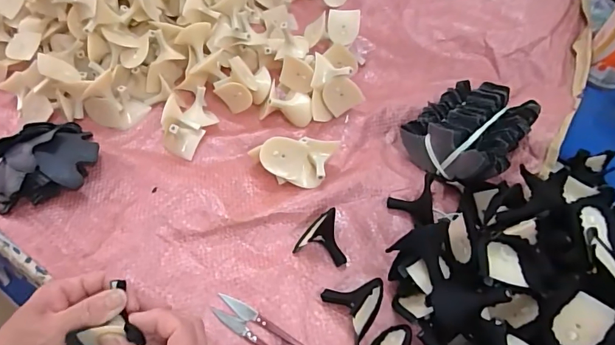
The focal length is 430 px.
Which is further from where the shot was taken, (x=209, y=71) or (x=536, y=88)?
(x=536, y=88)

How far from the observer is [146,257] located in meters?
0.423

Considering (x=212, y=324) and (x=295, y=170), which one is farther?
(x=295, y=170)

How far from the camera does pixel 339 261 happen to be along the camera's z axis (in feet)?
1.435

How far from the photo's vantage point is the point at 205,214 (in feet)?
1.467

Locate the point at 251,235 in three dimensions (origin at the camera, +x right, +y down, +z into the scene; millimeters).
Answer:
(-61, 66, 450)

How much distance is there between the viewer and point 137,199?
45.4 centimetres

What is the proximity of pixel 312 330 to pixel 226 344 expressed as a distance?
0.079m

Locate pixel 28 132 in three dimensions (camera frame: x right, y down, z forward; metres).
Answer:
(-0.313, -0.044, 0.450)

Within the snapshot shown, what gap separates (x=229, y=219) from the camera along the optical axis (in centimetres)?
44.4

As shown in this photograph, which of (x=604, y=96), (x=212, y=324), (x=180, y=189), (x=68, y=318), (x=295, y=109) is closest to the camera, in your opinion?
(x=68, y=318)

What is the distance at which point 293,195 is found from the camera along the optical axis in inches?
18.35

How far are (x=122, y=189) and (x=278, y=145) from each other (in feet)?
0.598

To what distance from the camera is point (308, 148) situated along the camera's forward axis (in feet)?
1.513

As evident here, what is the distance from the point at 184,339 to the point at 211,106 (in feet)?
1.058

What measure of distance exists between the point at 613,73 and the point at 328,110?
1.266 ft

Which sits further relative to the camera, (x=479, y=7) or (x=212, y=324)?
(x=479, y=7)

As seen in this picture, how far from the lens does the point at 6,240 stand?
0.423 metres

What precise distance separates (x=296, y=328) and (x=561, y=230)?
0.235m

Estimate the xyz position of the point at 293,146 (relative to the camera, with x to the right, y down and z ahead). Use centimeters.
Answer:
(-1.7, -2.9, 45.8)

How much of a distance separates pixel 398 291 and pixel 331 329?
0.074 metres

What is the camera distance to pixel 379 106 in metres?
0.533

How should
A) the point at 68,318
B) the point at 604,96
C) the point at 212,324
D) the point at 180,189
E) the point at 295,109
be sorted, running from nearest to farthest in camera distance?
the point at 68,318
the point at 212,324
the point at 180,189
the point at 295,109
the point at 604,96
